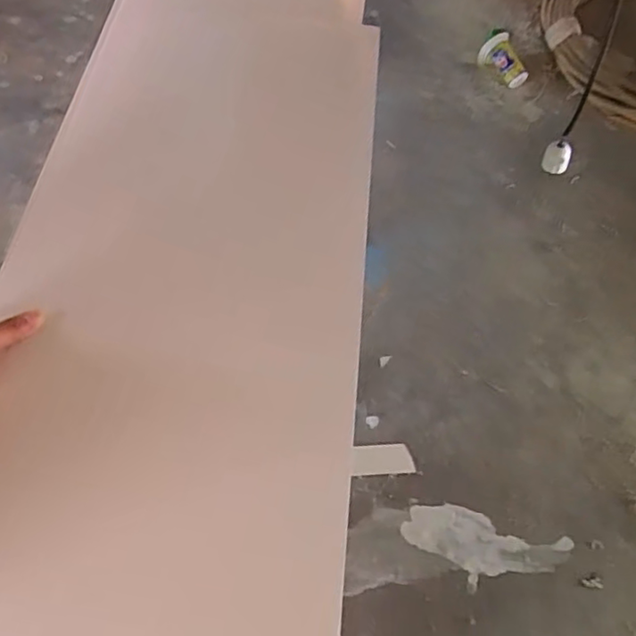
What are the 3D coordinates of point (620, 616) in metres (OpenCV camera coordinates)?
(0.372, 0.366, 0.766)

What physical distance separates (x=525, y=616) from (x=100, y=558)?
0.516 meters

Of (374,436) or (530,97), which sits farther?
(530,97)

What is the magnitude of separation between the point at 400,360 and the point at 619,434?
0.320 metres

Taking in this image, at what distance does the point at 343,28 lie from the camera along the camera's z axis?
2.354ft

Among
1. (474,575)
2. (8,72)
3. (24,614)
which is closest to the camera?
(24,614)

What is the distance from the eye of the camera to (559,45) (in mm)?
1098

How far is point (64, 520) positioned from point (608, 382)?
0.728 m

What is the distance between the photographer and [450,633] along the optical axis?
774mm

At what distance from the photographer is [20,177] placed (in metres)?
1.082

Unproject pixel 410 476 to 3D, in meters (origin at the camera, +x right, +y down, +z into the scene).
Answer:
(0.127, 0.215, 0.855)

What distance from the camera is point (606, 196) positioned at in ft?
3.259

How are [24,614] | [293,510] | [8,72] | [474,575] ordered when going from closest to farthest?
[24,614], [293,510], [474,575], [8,72]

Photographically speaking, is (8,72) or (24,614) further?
(8,72)

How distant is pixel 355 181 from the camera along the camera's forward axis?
2.738 ft

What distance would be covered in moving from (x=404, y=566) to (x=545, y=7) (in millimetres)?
1037

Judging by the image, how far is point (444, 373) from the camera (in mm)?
916

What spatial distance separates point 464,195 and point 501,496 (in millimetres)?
492

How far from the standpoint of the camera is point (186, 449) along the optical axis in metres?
0.620

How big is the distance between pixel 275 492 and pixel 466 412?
1.141 feet

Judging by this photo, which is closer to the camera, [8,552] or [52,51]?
[8,552]

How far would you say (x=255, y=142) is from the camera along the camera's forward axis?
845 mm

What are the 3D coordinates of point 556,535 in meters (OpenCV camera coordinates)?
(0.310, 0.282, 0.810)
